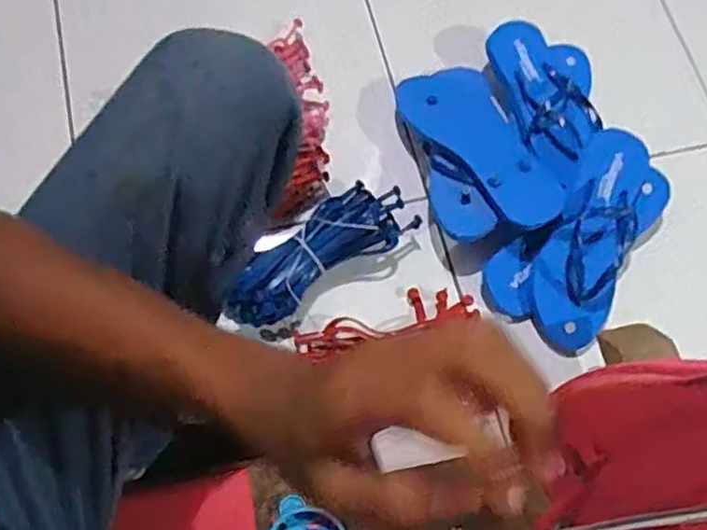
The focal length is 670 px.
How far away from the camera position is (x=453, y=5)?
105.0 cm

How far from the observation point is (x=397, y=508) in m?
0.244

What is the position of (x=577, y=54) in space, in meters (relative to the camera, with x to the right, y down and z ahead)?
(0.284, -0.268, 0.866)

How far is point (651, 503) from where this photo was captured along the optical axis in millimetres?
258

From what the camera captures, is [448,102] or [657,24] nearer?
[448,102]

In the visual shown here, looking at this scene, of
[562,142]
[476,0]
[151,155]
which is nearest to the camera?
[151,155]

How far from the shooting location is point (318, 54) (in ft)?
3.419

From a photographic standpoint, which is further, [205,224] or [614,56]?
[614,56]

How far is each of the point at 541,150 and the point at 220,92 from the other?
1.621 feet

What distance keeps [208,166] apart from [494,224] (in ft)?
1.363

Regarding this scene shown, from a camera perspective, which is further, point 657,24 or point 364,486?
point 657,24

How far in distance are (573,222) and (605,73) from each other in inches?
19.03

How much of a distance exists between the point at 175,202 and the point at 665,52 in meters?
0.936

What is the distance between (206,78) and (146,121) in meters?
0.045

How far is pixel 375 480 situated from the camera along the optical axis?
24.7 cm

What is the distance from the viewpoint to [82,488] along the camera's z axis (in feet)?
1.428

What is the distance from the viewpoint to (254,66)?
40.2cm

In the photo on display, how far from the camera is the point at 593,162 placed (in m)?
0.767

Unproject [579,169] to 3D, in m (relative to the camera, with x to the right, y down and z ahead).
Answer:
(0.255, -0.108, 0.771)

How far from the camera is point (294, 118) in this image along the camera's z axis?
0.421 metres

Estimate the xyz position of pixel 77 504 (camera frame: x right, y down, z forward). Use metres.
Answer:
(-0.177, 0.154, 0.426)

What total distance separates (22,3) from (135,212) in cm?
60.9

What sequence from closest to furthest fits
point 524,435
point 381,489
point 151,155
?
point 524,435 → point 381,489 → point 151,155
